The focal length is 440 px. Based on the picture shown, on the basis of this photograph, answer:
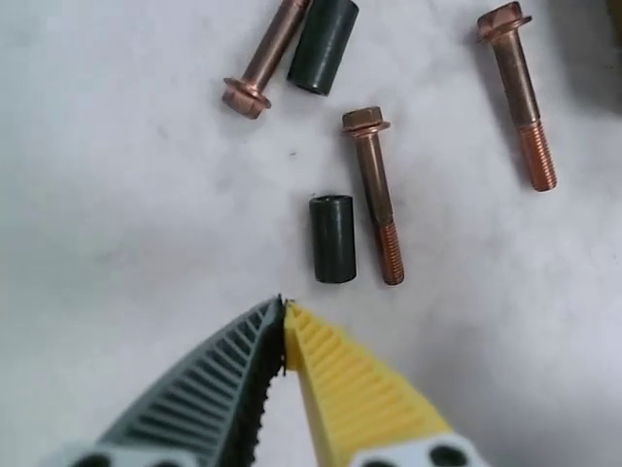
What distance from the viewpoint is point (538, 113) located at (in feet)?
0.59

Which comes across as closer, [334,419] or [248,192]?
[334,419]

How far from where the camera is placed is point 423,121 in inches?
7.40

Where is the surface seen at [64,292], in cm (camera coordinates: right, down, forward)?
(-11.3, 2.7, 20.2)

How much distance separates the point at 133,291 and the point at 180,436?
5.37 inches

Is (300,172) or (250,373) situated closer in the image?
(250,373)

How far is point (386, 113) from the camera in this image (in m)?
0.19

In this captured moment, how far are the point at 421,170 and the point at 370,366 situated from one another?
0.11 meters

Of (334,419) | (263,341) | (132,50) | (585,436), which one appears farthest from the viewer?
(585,436)

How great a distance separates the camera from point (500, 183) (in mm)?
192

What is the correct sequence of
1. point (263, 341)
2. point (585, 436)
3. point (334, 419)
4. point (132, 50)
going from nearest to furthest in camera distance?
point (334, 419)
point (263, 341)
point (132, 50)
point (585, 436)

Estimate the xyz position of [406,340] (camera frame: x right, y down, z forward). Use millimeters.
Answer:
(44, 50, 206)

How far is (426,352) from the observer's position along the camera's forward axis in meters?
0.21

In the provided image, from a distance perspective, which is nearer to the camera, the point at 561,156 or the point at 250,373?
the point at 250,373

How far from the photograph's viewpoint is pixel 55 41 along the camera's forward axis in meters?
0.18

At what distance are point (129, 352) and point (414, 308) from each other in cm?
13.5

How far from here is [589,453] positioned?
0.22 meters

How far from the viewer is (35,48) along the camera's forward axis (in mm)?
183

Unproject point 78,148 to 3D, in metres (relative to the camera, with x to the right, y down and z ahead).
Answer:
(-0.101, -0.036, 0.190)

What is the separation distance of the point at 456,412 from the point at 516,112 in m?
0.14

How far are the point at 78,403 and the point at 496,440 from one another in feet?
0.67

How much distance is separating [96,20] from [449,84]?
149 millimetres

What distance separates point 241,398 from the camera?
9.0 centimetres
